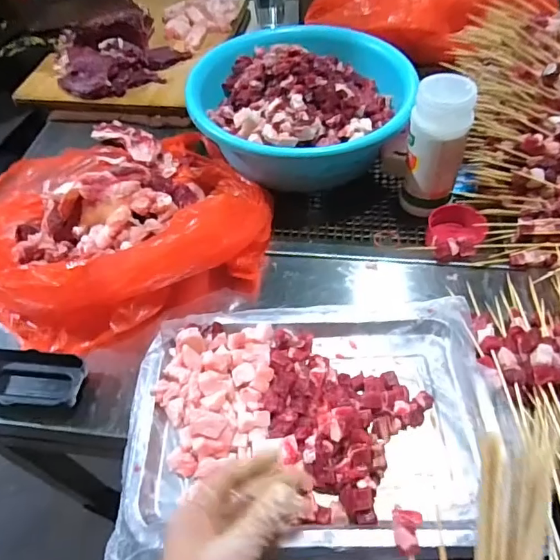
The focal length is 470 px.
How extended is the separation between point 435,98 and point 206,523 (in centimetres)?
45.0

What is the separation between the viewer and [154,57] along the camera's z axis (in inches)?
29.95

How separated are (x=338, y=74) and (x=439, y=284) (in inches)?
13.29

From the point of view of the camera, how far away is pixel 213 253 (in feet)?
1.58

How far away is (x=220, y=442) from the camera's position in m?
0.39

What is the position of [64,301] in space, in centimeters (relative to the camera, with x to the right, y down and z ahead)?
(-20.2, 2.0, 44.1)

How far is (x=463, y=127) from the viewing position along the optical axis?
1.634 feet

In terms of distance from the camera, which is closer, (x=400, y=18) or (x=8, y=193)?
(x=8, y=193)

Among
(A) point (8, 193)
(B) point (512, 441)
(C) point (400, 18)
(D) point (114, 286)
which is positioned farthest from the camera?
(C) point (400, 18)

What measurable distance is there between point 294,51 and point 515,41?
260 millimetres

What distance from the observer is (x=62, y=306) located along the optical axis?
44.6cm

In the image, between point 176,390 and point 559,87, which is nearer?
point 176,390

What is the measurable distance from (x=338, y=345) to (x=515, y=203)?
255mm

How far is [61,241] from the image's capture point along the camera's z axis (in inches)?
21.55

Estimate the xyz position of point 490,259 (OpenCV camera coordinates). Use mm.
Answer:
(229, -23, 510)

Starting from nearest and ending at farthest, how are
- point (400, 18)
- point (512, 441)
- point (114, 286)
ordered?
1. point (512, 441)
2. point (114, 286)
3. point (400, 18)

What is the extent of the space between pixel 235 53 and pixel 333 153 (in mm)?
229

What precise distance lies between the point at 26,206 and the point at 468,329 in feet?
1.76

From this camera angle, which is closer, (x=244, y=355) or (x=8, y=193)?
(x=244, y=355)

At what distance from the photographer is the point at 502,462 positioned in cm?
37.8

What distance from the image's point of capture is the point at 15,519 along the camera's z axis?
0.90m

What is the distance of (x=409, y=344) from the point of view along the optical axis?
1.501ft

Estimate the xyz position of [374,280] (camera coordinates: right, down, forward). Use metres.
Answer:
(0.103, 0.000, 0.510)
